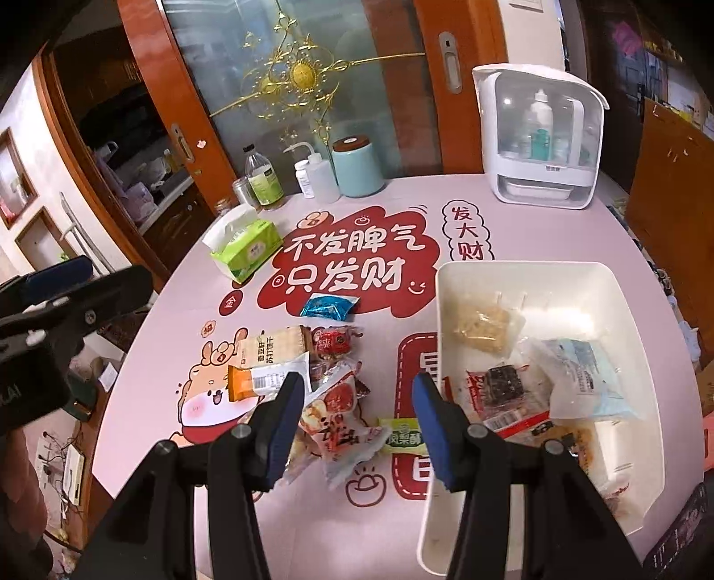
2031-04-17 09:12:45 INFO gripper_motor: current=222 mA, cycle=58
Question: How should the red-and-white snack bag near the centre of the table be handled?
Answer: Grip it gently by an edge of the wrapper to avoid crushing the contents.

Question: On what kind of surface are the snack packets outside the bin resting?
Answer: A table with a pink printed cover

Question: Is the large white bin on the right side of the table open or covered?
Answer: The bin is open at the top, with its contents visible.

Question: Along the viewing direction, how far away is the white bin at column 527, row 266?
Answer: 0.278 metres

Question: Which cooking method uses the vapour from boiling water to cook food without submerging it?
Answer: Steaming

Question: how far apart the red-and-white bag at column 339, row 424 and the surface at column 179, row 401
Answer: 0.320 metres

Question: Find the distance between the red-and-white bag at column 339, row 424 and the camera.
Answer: 0.237 metres

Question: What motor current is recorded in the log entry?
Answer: 222 mA

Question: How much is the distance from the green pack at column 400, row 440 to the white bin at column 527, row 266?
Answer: 0.246 metres

